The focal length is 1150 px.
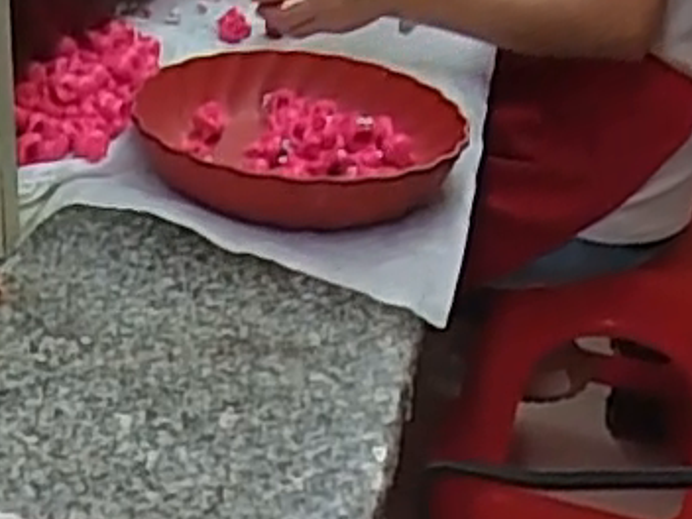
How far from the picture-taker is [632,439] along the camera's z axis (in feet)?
6.194

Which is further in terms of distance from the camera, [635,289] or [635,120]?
[635,289]

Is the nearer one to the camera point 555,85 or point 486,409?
point 555,85

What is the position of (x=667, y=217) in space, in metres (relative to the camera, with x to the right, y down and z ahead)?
(0.351, -0.047, 1.287)

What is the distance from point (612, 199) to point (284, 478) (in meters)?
0.754

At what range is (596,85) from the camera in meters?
1.231

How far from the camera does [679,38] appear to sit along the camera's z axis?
120.4cm

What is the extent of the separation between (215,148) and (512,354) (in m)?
0.683

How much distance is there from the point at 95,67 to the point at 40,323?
30.3 cm

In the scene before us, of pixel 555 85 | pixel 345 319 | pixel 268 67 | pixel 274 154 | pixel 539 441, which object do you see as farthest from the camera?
pixel 539 441

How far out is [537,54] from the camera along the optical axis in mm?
1167

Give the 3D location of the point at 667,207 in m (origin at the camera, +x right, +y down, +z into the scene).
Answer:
(0.349, -0.057, 1.280)

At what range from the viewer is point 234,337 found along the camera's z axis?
688 millimetres

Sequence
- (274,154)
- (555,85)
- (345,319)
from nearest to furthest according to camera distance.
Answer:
(345,319) < (274,154) < (555,85)

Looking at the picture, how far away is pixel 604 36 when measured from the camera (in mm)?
1127

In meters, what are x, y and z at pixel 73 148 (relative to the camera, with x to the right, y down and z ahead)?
(-0.199, -0.081, 0.830)

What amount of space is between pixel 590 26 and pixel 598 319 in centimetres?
45.8

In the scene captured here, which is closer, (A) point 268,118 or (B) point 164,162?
(B) point 164,162

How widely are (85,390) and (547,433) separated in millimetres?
1357

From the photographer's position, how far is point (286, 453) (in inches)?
23.79

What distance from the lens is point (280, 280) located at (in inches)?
29.47

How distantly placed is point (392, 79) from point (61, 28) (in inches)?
12.27

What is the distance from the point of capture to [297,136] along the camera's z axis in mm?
882
